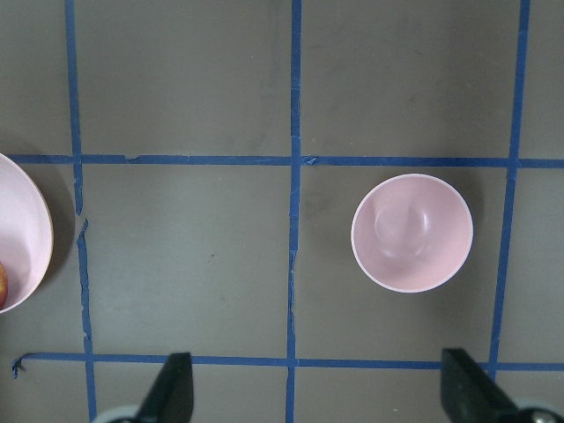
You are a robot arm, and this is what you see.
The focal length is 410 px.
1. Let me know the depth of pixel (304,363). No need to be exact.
From where the picture was taken, pixel (304,363) is about 49 centimeters away.
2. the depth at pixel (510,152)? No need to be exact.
From where the picture was taken, pixel (510,152) is about 45 centimeters away.
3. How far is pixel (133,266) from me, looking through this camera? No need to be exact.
The camera sees pixel (133,266) at a depth of 48 centimeters.
